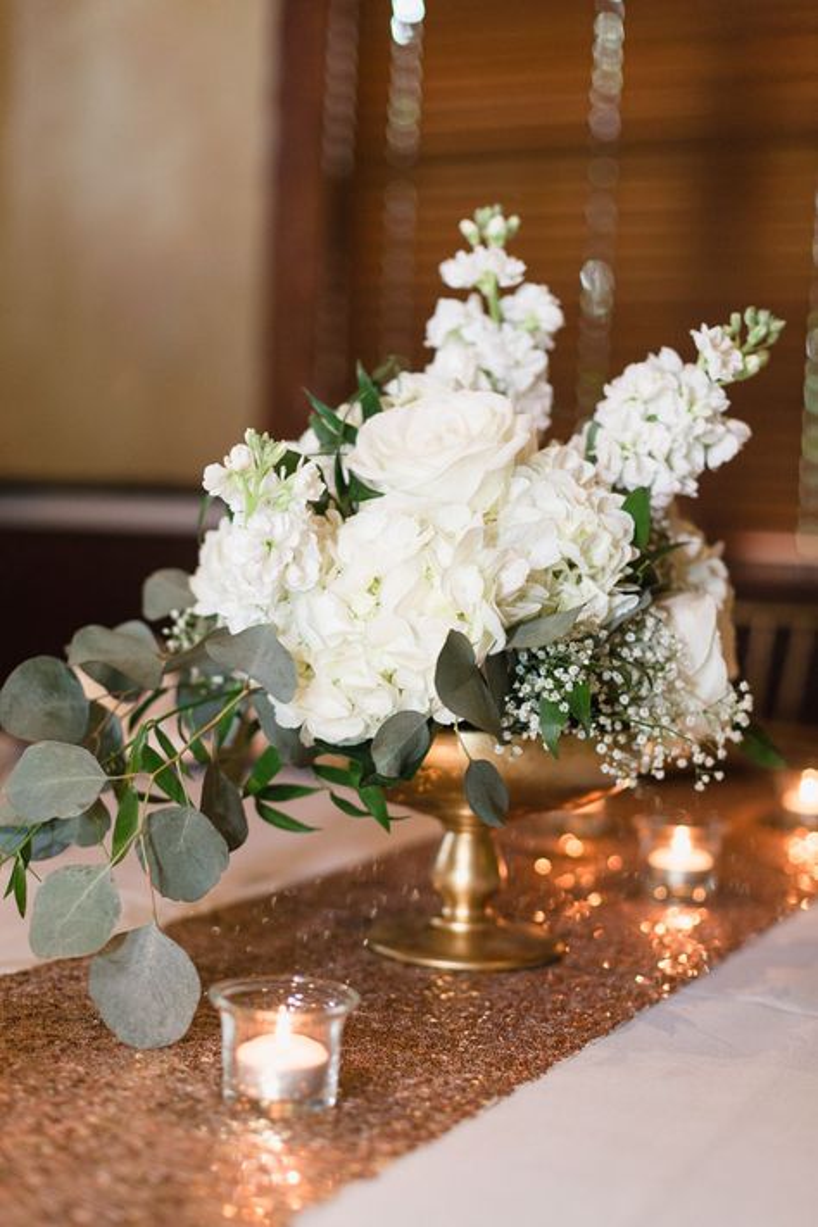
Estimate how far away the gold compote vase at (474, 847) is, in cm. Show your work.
Edge pixels: (389, 793), (614, 792)
Physical span ~ 18.3 cm
Apparent span = sqrt((614 - 389)**2 + (793 - 792)**2) = 225 px
Focal length ~ 1550 px
Depth = focal length * physical span / apparent span = 1550 * 18.3 / 225 = 126.1 cm
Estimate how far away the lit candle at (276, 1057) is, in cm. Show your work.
Edge pixels: (234, 1057), (329, 1057)
Physical span ~ 5.5 cm
Apparent span = 329 - 234 = 95 px
Depth = focal length * physical span / apparent span = 1550 * 5.5 / 95 = 89.7 cm
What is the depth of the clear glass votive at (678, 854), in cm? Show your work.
Edge pixels: (675, 817), (675, 901)
Physical span ~ 8.6 cm
Apparent span = 901 - 817 = 84 px
Depth = focal length * physical span / apparent span = 1550 * 8.6 / 84 = 158.7 cm
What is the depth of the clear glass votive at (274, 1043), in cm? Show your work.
Edge pixels: (209, 999), (358, 999)
Physical span ~ 8.7 cm
Apparent span = 358 - 209 = 149 px
Depth = focal length * physical span / apparent span = 1550 * 8.7 / 149 = 90.5 cm
